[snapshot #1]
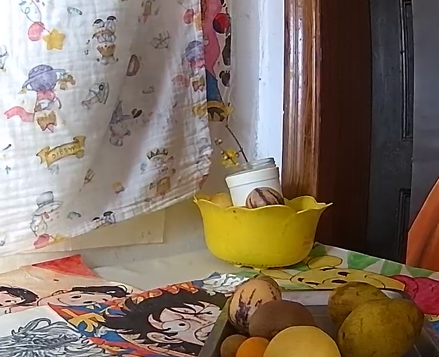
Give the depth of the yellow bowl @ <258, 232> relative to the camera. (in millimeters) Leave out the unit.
644

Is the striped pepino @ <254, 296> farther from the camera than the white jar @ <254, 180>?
no

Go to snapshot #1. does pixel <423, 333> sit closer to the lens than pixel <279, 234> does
yes

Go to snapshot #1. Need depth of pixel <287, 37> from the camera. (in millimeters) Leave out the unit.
845

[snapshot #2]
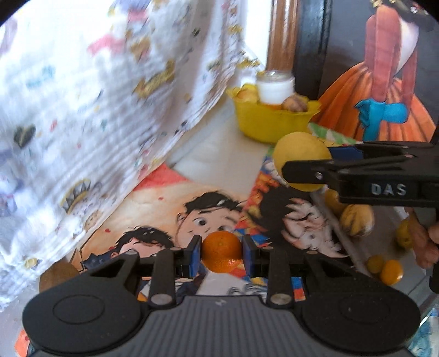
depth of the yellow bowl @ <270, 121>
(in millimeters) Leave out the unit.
380

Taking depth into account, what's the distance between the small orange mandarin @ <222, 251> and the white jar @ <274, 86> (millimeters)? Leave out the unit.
354

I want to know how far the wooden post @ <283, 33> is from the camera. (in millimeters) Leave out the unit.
407

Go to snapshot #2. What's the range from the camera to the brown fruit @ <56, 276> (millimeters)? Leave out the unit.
138

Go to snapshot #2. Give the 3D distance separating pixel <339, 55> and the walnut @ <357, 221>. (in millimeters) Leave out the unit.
664

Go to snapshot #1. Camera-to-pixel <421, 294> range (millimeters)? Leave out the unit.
558

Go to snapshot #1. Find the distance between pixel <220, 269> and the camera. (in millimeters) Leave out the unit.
674

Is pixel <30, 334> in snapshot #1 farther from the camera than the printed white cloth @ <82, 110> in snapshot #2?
yes

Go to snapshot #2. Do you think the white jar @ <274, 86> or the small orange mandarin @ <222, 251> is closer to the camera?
small orange mandarin

